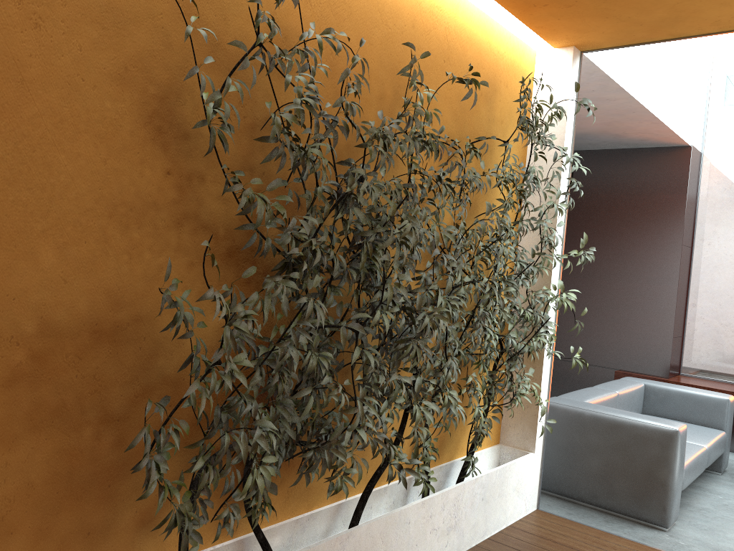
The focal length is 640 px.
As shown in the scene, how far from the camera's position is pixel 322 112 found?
2.45 meters

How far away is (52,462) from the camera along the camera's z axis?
1906mm

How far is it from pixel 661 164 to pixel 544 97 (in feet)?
10.5

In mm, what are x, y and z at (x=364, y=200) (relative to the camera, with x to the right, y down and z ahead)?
(-10, -287, 2434)

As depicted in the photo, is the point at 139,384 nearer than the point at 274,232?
Yes

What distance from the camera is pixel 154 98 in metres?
2.07

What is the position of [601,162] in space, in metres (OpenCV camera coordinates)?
(2.61, -1.25, 7.06)

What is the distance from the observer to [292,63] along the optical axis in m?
2.31

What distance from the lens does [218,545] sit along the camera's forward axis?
2.42m

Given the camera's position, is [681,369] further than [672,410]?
Yes

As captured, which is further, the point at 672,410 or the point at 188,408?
the point at 672,410

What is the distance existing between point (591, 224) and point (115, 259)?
609 centimetres

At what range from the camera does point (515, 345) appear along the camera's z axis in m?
3.58

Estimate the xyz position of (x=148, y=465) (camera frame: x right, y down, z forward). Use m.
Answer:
(-0.57, 0.50, 1.65)

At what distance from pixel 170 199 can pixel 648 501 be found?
3.55 meters

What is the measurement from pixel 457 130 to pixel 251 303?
204cm

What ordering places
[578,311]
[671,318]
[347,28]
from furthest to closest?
[578,311] → [671,318] → [347,28]

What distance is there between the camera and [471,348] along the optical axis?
12.6 ft

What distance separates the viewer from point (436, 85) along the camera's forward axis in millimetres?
3307

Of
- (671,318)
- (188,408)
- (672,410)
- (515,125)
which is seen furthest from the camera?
(671,318)

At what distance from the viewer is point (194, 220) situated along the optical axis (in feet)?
7.30

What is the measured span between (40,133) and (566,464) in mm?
3861

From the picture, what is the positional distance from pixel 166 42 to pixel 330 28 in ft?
2.00
